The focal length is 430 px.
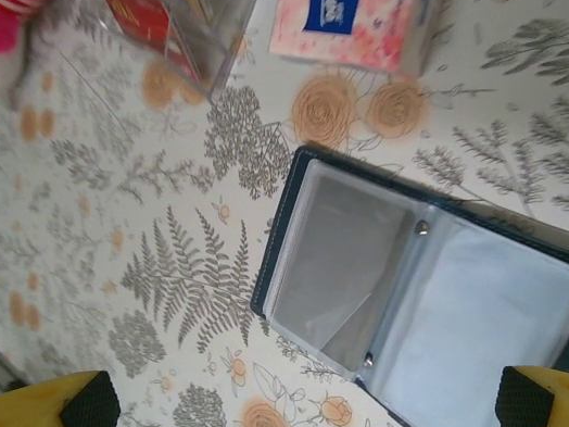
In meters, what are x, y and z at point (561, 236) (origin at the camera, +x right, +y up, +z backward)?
(0.110, -0.009, -0.161)

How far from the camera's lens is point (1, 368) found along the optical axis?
19.90 inches

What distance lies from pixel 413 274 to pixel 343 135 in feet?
0.264

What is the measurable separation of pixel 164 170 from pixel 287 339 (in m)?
0.152

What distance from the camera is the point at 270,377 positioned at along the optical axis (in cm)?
25.4

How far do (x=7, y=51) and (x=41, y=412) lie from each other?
0.425m

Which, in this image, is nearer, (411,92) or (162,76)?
(411,92)

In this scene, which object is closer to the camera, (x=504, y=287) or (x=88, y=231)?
(x=504, y=287)

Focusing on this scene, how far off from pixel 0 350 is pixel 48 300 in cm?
14.8

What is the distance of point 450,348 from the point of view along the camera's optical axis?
0.176 meters

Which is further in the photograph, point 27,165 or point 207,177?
point 27,165

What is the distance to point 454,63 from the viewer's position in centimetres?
18.6

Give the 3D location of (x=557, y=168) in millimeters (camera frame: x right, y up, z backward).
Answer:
(108, 18, -162)

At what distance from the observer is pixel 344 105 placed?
0.723ft

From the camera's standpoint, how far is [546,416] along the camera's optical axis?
74mm

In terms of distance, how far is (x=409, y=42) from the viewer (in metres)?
0.177

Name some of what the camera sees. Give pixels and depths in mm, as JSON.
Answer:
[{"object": "flat navy-blue wallet-like card holder", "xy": [430, 303], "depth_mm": 182}]

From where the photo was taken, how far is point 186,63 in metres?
0.262
